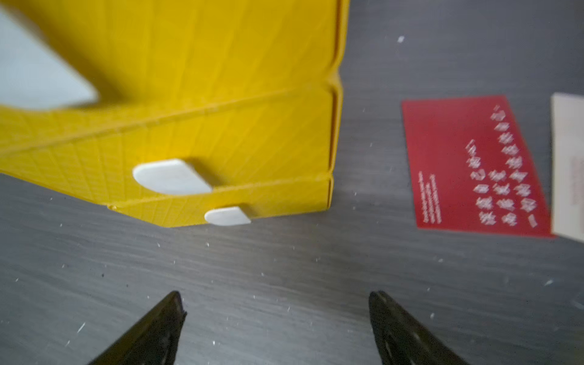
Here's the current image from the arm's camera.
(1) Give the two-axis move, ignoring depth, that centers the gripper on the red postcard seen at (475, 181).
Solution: right 176mm, up 7mm
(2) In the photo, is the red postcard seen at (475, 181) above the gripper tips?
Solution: yes
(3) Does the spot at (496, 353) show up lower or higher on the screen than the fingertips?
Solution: lower
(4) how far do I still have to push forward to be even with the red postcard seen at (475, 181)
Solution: 106mm
